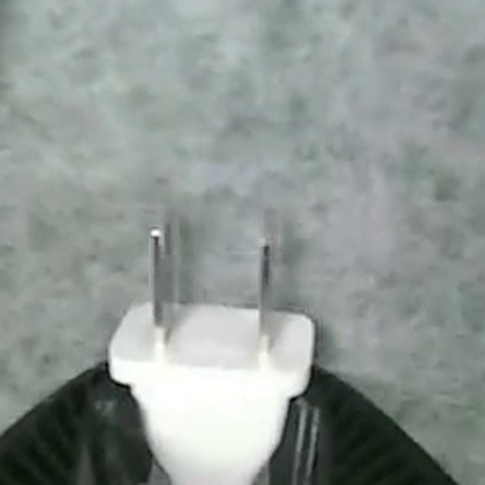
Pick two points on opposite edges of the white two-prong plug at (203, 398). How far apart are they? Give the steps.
Physical size: about 2.4 cm
Edges: (109, 364), (282, 427)
Size in pixels = sqrt((282 - 109)^2 + (427 - 364)^2) = 184 px
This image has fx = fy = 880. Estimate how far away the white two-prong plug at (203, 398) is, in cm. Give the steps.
Depth = focal length * physical size / size in pixels = 880 * 2.4 / 184 = 11.5 cm
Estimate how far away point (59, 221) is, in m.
0.115
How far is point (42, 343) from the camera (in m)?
0.123
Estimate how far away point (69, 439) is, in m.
0.104
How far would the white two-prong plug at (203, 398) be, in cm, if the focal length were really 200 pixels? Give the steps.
Depth = focal length * physical size / size in pixels = 200 * 2.4 / 184 = 2.6 cm
